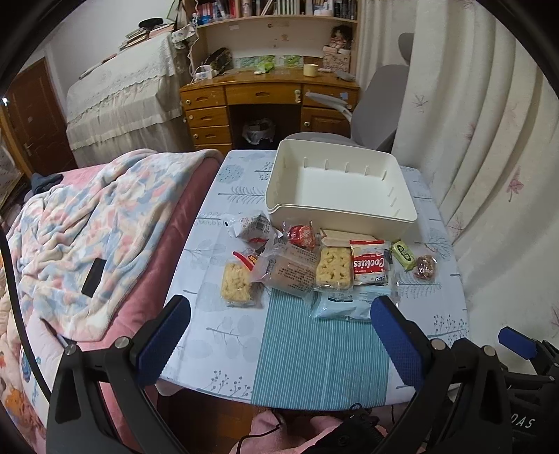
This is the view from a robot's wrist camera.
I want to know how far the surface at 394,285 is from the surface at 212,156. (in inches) roughly 35.4 inches
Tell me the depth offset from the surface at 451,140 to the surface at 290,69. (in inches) Close to 33.8 inches.
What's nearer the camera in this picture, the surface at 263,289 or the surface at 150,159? The nearer one is the surface at 263,289.
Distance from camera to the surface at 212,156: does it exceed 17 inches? Yes.
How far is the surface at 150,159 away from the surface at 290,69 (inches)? Estimated: 45.0 inches.
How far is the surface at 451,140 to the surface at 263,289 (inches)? Around 22.2 inches.
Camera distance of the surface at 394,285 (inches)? Looks like 15.8 inches.
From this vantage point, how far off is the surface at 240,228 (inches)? About 16.5 inches from the camera.
